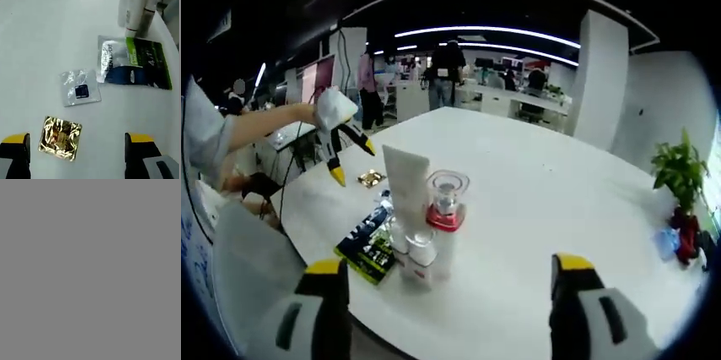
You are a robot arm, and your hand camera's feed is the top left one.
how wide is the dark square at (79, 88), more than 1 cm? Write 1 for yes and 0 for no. 1
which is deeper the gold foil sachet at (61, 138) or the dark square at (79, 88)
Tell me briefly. The dark square, I'd say.
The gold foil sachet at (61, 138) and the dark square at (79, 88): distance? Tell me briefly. approx 9.0 cm
